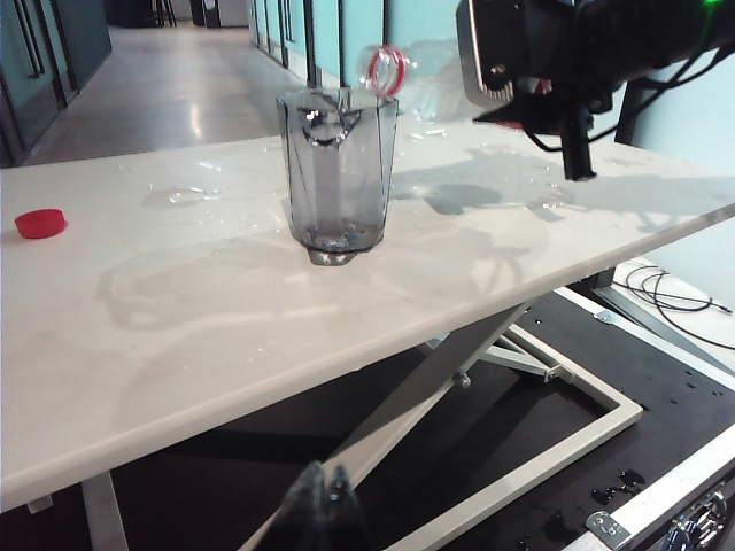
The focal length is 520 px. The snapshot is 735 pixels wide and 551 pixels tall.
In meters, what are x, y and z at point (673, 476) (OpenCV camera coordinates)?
(0.323, 0.218, 0.571)

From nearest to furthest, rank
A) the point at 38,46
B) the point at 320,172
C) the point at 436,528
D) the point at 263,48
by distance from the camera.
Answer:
the point at 320,172, the point at 436,528, the point at 38,46, the point at 263,48

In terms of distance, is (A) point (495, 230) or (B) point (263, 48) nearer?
(A) point (495, 230)

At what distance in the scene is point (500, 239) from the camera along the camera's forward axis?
1.318ft

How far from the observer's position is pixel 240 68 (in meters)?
5.560

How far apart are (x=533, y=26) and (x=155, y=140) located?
3.529 metres

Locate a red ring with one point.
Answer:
[386,71]

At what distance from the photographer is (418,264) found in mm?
364

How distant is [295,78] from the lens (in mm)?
5183

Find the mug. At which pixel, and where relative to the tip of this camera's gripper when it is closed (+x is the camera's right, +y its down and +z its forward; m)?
(337,172), offset (-0.017, -0.105, 0.239)

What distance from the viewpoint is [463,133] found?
2.245 feet

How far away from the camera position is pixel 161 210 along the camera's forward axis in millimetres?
445

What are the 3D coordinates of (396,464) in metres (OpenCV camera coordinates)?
(0.022, 0.208, 0.579)

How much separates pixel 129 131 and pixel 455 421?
365.6 cm

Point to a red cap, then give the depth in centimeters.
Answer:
(40, 224), 39.3 centimeters

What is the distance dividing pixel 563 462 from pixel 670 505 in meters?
0.109

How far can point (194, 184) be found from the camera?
0.503 meters

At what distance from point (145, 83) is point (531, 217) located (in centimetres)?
532.2

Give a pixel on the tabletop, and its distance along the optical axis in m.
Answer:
[184,195], 0.477 m

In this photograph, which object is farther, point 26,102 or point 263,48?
point 263,48

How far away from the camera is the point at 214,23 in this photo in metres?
7.212
